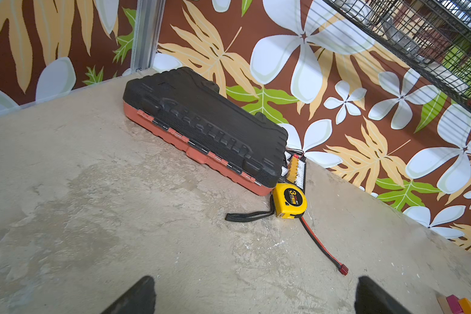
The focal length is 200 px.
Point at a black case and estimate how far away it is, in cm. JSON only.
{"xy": [183, 100], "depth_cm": 32.8}
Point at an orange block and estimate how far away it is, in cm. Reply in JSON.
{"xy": [469, 307], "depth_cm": 34.7}
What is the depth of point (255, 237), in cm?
28.6
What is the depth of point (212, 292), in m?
0.210
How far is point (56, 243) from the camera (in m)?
0.176
